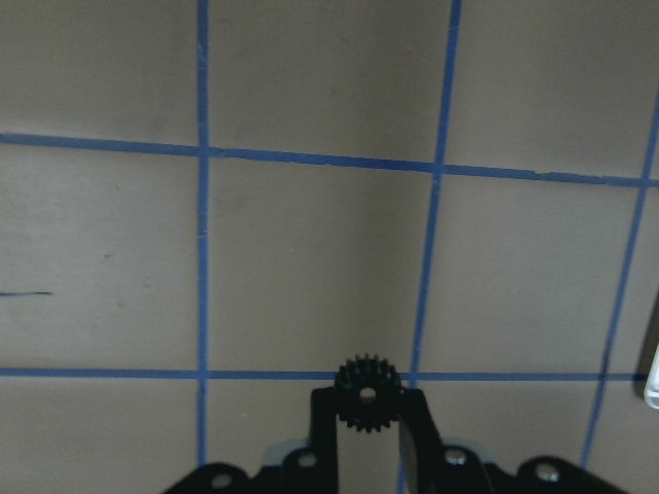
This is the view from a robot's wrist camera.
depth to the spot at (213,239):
489 mm.
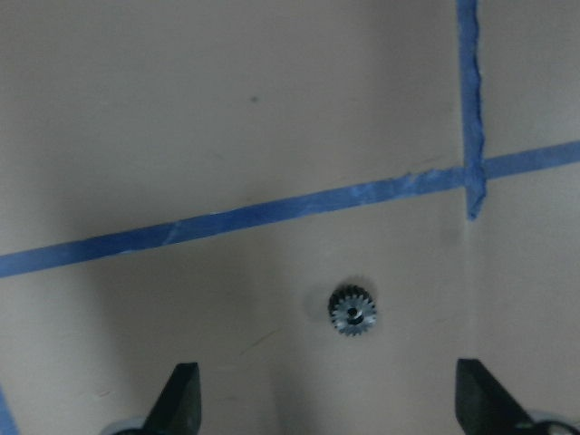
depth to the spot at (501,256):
194 mm.
